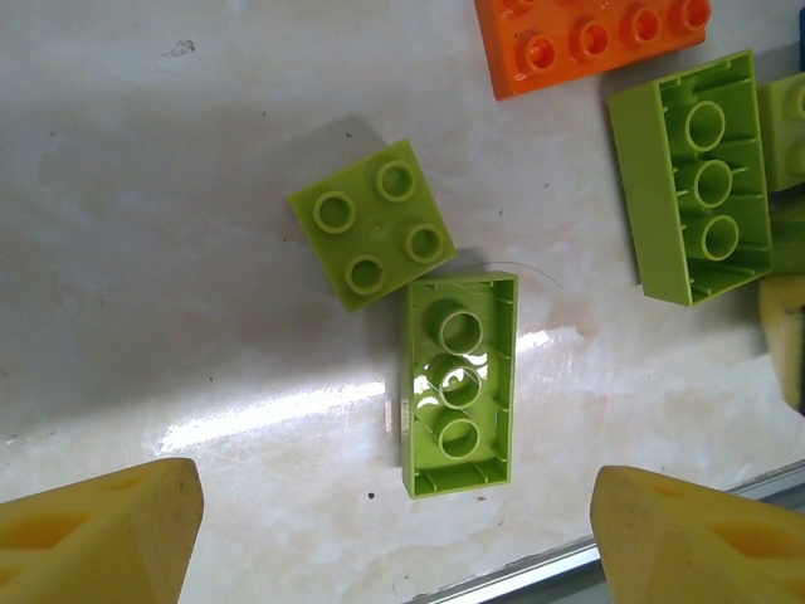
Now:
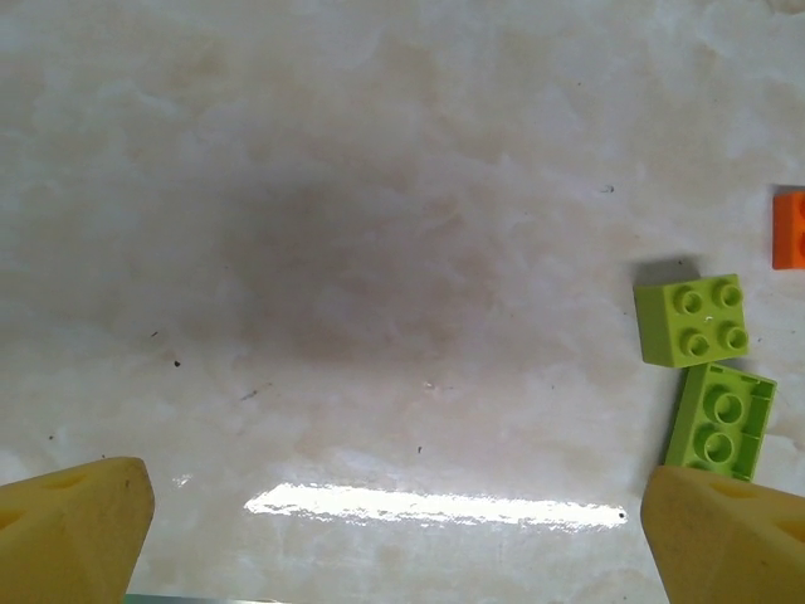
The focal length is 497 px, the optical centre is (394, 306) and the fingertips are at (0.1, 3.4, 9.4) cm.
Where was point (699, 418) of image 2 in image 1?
[425, 353]
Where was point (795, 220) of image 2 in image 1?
[498, 17]
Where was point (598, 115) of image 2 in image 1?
out of view
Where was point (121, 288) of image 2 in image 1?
out of view
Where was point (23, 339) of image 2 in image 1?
out of view
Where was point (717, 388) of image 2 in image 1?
[440, 305]
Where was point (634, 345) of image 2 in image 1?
[313, 279]
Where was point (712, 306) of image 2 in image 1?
[374, 204]
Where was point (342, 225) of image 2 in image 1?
out of view
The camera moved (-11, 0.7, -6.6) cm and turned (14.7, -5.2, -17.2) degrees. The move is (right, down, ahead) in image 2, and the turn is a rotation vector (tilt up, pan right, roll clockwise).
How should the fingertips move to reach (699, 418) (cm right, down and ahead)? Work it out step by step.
Match in image 1: (425, 353)
Lens distortion: small
Without the rotation = (425, 353) rotated by (-14.7, 5.2, 17.2) degrees = (437, 502)
Disparity in x = 437 - 699 = -262 px
Pixels from centre = 437 - 394 = 43 px
Depth = (focal length * move right - pixels from centre * move ahead) / disparity = (497 * (-11) - 43 * (-6.6)) / (-262) = (-5467 - (-283.8)) / (-262) = -5183.2 / (-262) = 19.8 cm
Right of the camera: about 12.3 cm
Down from the camera: about 4.5 cm
From the fingertips = (right, down, depth) - fingertips = (12.3, 4.5, 19.8) - (0.1, 3.4, 9.4) = (12.2, 1.1, 10.4) cm
Is that point where the fingertips would close? no
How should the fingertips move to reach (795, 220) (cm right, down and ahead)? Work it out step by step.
Match in image 1: (498, 17)
Lens distortion: small
Without the rotation = (498, 17) rotated by (-14.7, 5.2, 17.2) degrees = (591, 207)
Disparity in x = 591 - 795 = -204 px
Pixels from centre = 591 - 394 = 197 px
Depth = (focal length * move right - pixels from centre * move ahead) / disparity = (497 * (-11) - 197 * (-6.6)) / (-204) = (-5467 - (-1300.2)) / (-204) = -4166.8 / (-204) = 20.4 cm
Right of the camera: about 16.7 cm
Down from the camera: about -3.6 cm
From the fingertips = (right, down, depth) - fingertips = (16.7, -3.6, 20.4) - (0.1, 3.4, 9.4) = (16.6, -7.0, 11.0) cm
Is that point where the fingertips would close? no
